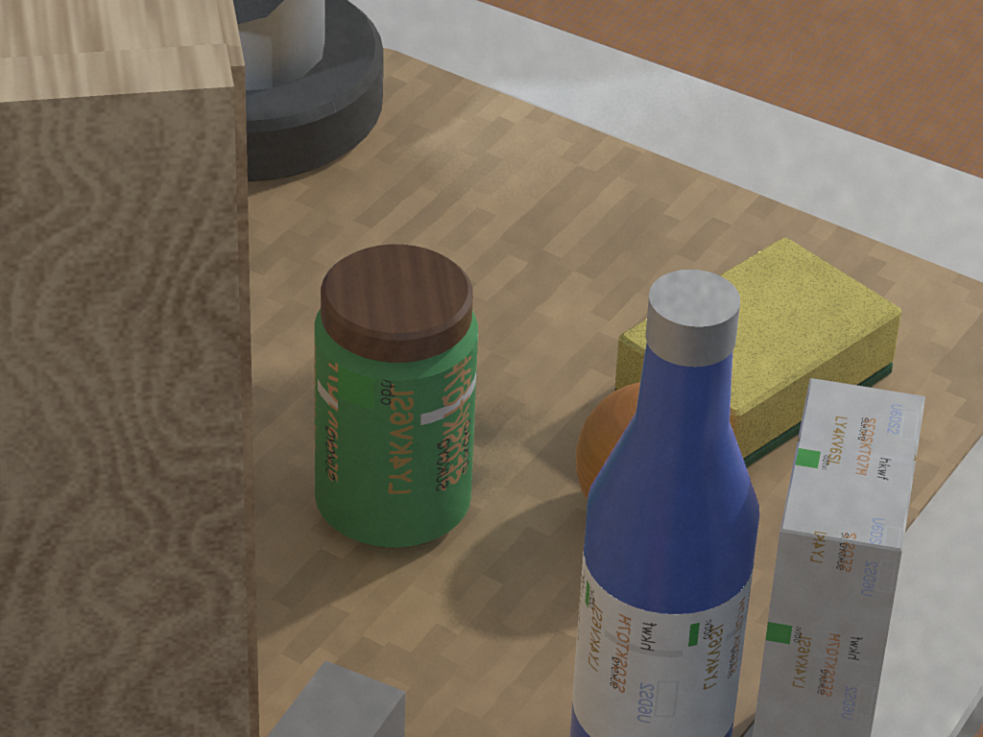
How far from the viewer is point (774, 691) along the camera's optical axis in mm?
1040

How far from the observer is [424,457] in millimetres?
1185

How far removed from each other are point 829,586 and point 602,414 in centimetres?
22.3

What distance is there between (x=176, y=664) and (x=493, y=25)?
0.757m

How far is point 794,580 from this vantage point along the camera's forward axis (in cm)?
100.5

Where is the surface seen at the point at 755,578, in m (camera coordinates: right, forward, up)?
(0.107, 1.215, -0.085)

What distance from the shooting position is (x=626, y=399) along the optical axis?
1.207 m

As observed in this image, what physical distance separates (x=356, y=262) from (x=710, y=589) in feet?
0.751

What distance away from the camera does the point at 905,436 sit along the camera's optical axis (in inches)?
40.58

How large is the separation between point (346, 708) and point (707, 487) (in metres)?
0.169

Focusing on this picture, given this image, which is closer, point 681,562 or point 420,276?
point 681,562

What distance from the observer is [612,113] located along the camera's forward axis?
4.808ft

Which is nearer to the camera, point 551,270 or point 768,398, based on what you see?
point 768,398

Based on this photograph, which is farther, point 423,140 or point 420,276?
point 423,140

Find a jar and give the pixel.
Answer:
(395, 395)

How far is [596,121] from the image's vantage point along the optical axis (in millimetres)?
1460

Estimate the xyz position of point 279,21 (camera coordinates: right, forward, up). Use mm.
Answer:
(-98, 1385, 160)

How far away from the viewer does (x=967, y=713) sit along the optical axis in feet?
3.826
